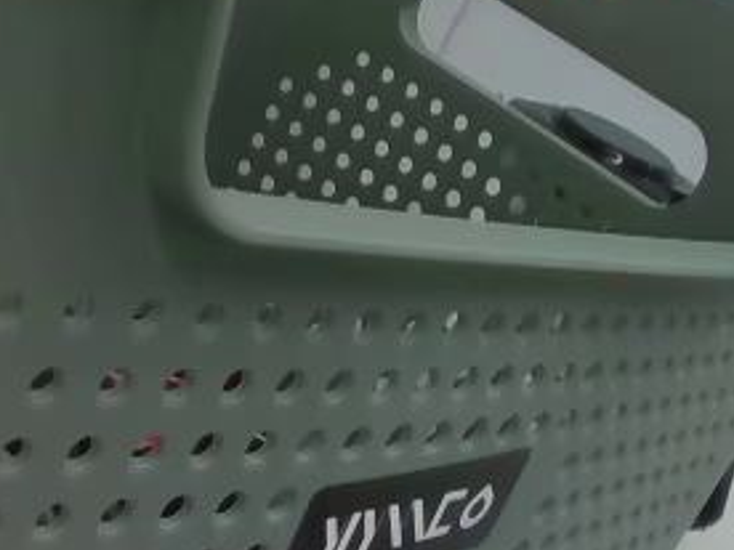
Question: Estimate the camera's range to the surface at x=400, y=506. Answer in meters. Number only.
Answer: 0.260

Question: What's the camera depth reading for the surface at x=464, y=211? Answer in meters. Number only.
Answer: 0.472

Question: What's the camera's distance to the surface at x=75, y=280? Answer in meters. Number only.
Answer: 0.185

Question: Give an estimate of the distance between the surface at x=105, y=115 and the surface at x=636, y=522. Answer in meters. Number only.
Answer: 0.209

